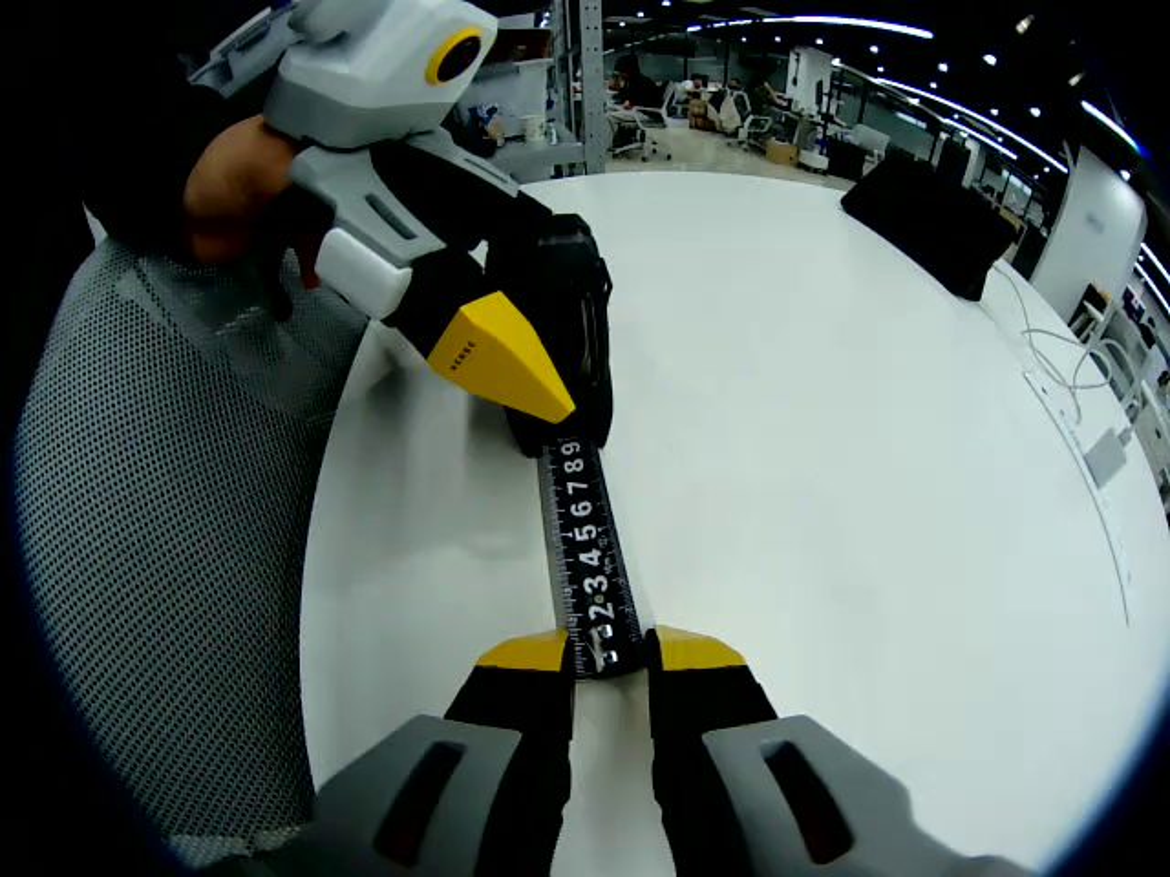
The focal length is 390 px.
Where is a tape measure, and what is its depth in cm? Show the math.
Pixel: (587, 567)
Endpoints: (550, 566), (620, 549)
Apparent size = √((620 − 550)² + (566 − 549)²) = 72 px
Physical size ≈ 2.4 cm
Depth = focal length × physical size ÷ apparent size = 390 × 2.4 ÷ 72 = 13.0 cm
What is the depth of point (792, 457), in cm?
16.4
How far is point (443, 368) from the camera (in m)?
0.12
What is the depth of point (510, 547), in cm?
14.7
